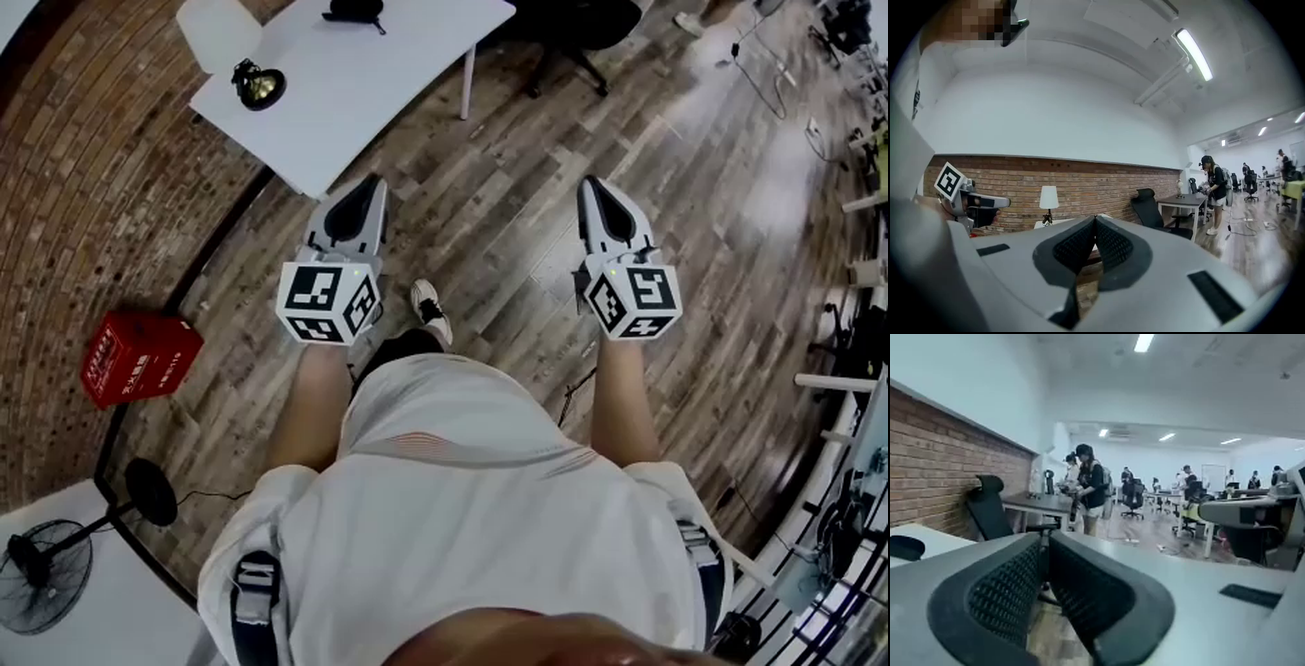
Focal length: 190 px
camera to point <1199, 413> distance pls
Roughly is fine.
3329 mm

how far away is point <952, 483> from the camera in this shot
Roughly is fine.
1148 mm

how far is it point <1199, 413> to point <1018, 391>
Roughly is fine.
3185 mm

Estimate the distance from the camera to point <1022, 552>. Roughly is fine.
95 mm

